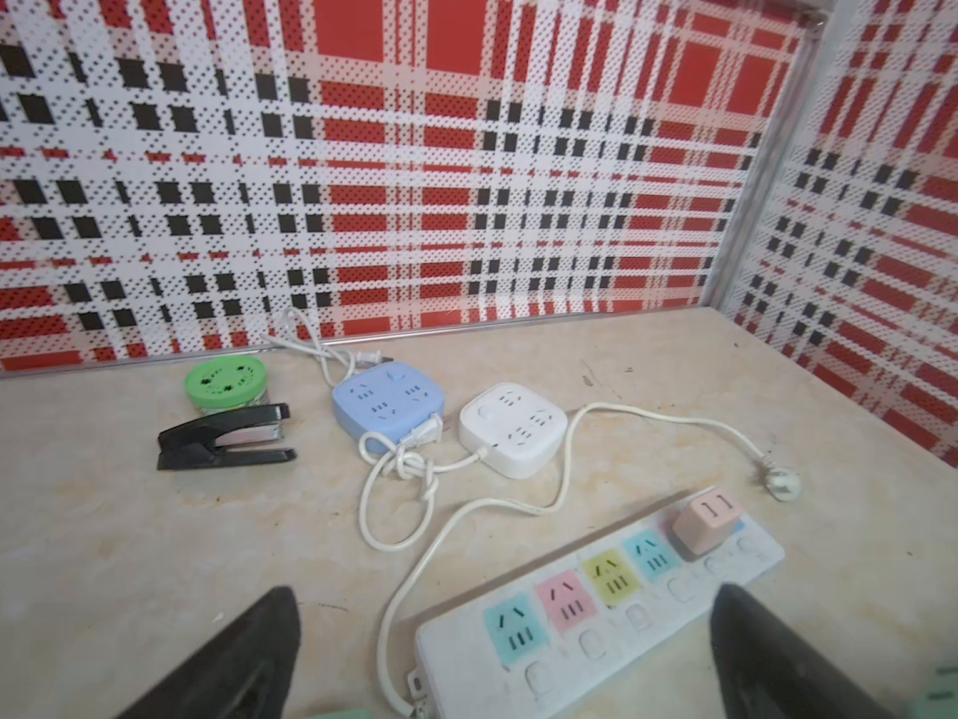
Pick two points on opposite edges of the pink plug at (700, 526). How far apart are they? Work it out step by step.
Actual span ≈ 4.9 cm
Endpoints: (684, 543), (730, 497)
Apparent span = √((730 − 684)² + (543 − 497)²) = 65 px
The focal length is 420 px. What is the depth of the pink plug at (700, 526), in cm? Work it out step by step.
Depth = focal length × actual span / apparent span = 420 × 4.9 / 65 = 31.7 cm
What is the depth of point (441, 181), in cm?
56.8
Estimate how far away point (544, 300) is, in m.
0.751
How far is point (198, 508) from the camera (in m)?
0.354
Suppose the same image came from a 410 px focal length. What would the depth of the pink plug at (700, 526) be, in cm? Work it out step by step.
Depth = focal length × actual span / apparent span = 410 × 4.9 / 65 = 30.9 cm
